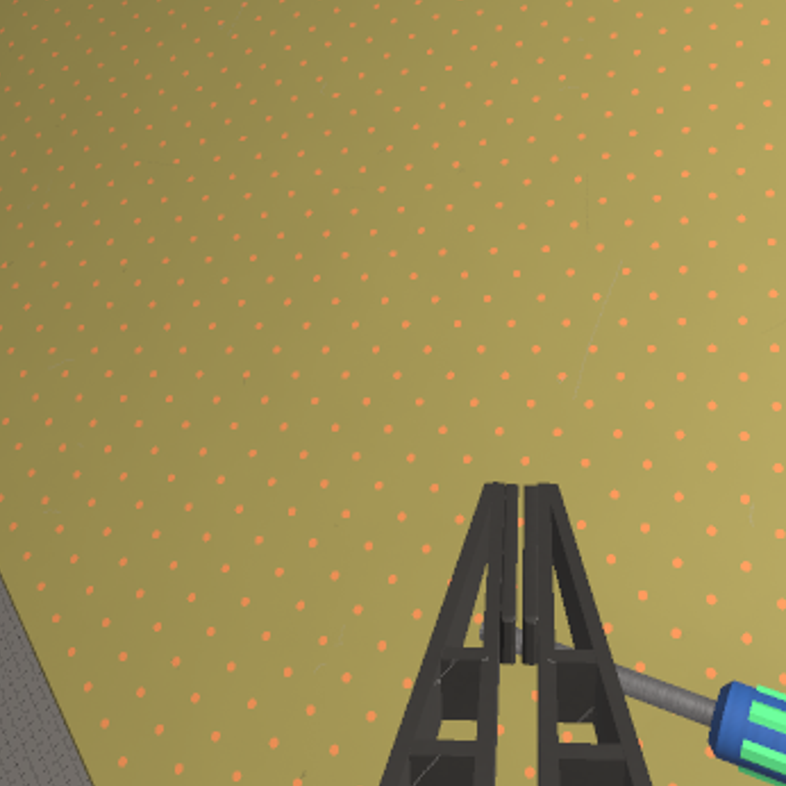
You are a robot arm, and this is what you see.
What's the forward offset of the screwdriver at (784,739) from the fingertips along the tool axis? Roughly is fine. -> 9 centimetres
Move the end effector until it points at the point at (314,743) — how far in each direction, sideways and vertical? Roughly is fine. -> left 7 centimetres, then down 20 centimetres
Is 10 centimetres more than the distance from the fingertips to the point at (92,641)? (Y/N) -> N
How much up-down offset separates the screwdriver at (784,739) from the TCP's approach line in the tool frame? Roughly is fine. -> down 15 centimetres
